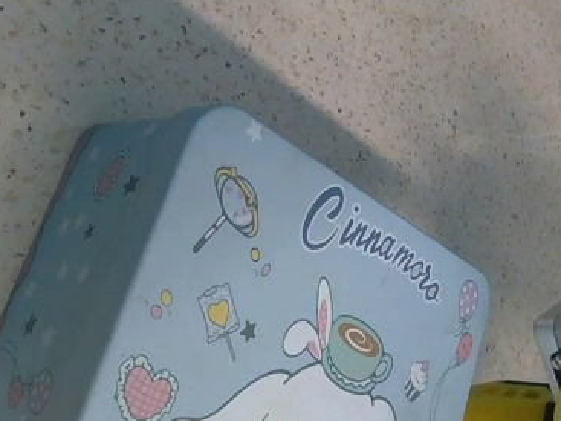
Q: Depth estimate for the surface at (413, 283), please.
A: About 22.5 cm
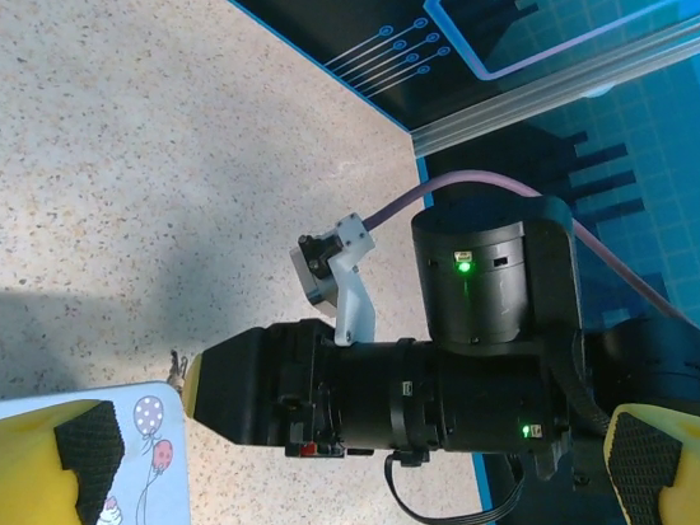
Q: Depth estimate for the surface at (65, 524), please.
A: About 8.0 cm
